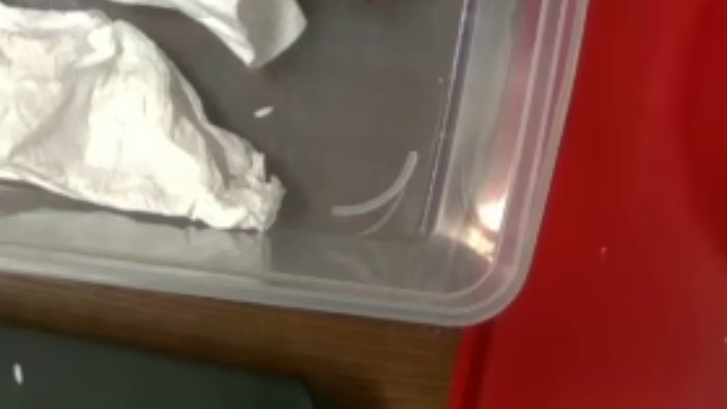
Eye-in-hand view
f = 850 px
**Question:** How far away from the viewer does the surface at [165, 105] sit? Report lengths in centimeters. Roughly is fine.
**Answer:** 29 cm

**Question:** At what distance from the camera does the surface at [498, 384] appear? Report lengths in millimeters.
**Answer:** 329 mm

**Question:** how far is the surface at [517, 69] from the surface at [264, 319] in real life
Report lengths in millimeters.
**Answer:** 143 mm

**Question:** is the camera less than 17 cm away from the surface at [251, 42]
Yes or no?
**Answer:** no

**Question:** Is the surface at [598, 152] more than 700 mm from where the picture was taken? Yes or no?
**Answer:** no

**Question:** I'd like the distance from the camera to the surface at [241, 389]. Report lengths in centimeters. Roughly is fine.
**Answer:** 32 cm

